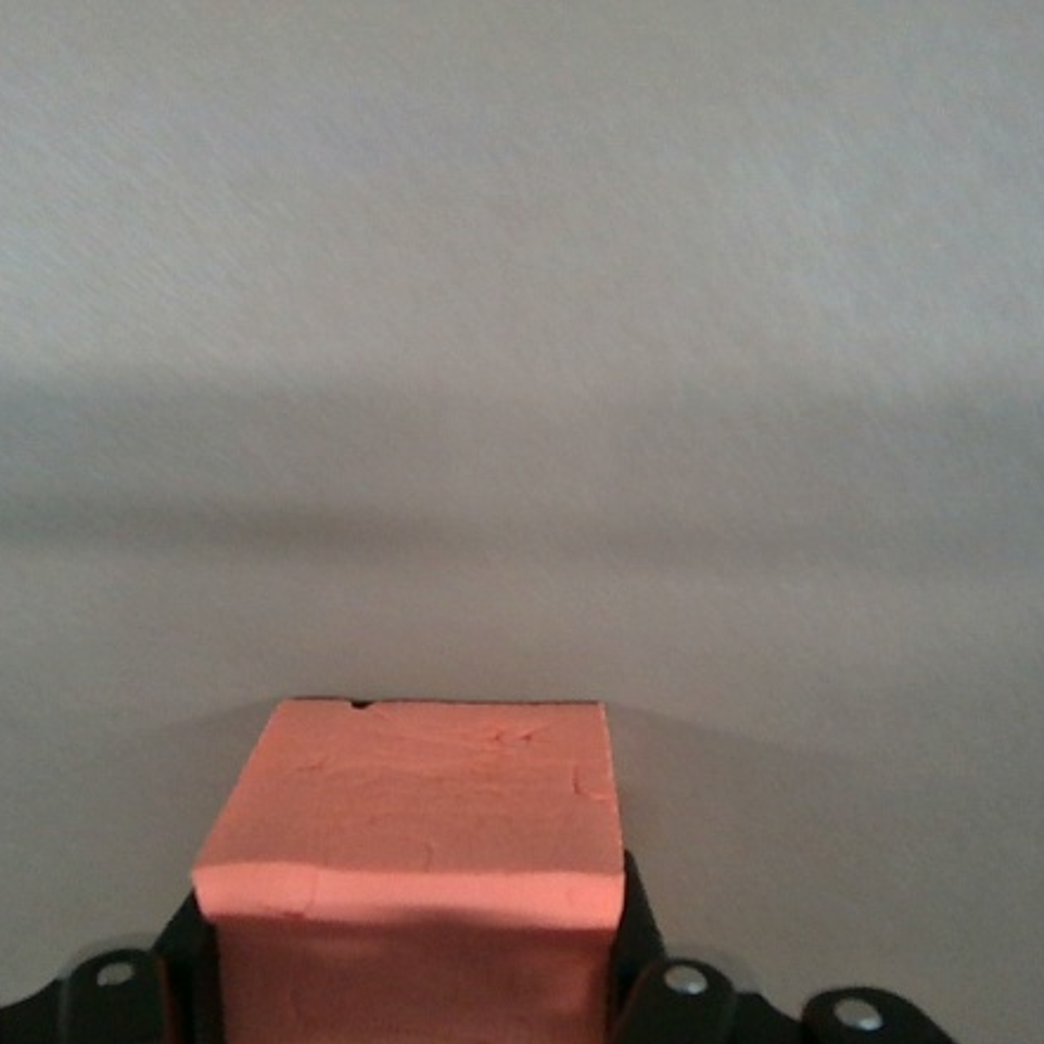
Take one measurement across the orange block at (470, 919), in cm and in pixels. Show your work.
True size ≈ 5.7 cm
Endpoints: (212, 919), (618, 919)
Apparent size = 618 - 212 = 406 px
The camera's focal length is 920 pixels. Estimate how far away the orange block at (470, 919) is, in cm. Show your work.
Distance from the camera = focal length × true size / apparent size = 920 × 5.7 / 406 = 12.9 cm
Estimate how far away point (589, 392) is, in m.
0.159
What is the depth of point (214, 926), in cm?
13.0
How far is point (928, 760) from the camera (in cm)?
17.1
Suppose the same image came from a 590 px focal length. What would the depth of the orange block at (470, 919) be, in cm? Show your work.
Distance from the camera = focal length × true size / apparent size = 590 × 5.7 / 406 = 8.3 cm
